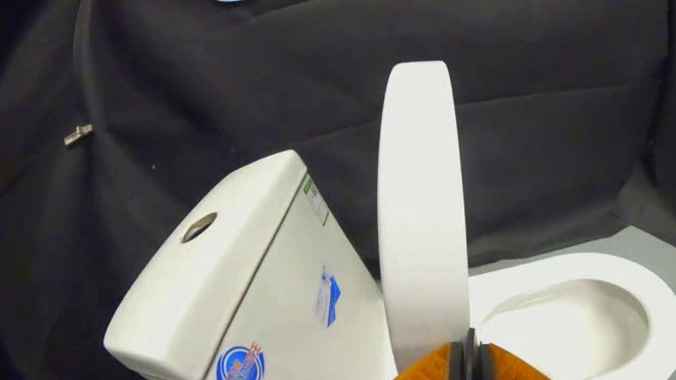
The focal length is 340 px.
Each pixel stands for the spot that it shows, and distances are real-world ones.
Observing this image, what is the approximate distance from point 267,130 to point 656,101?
1133 millimetres

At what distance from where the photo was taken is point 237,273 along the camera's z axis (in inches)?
10.11

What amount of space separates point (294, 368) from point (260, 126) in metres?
0.654

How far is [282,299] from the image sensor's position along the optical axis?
0.971 feet

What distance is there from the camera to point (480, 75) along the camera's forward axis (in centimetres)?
68.9

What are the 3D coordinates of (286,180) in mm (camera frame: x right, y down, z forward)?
(-63, -13, 397)

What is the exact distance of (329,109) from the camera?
0.766 metres

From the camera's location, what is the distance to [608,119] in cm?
69.8

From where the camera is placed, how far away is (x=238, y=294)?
247mm

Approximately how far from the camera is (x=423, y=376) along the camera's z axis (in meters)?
0.103

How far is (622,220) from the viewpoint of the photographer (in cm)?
86.4

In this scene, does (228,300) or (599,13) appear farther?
(599,13)

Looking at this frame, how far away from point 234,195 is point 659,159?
1.213 meters

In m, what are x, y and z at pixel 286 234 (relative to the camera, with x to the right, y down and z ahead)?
(-0.057, 0.051, 0.352)

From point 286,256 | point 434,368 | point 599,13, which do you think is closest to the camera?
point 434,368

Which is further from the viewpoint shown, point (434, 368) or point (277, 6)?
point (277, 6)

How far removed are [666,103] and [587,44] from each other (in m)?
0.400

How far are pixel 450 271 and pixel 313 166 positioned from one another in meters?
0.736

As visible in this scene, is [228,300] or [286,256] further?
[286,256]

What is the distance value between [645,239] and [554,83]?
0.747 m

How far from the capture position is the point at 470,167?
814 mm

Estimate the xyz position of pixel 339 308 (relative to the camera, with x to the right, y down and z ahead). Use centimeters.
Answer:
(-0.6, 16.1, 38.7)

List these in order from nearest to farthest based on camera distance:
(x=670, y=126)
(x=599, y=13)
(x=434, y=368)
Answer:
(x=434, y=368)
(x=599, y=13)
(x=670, y=126)
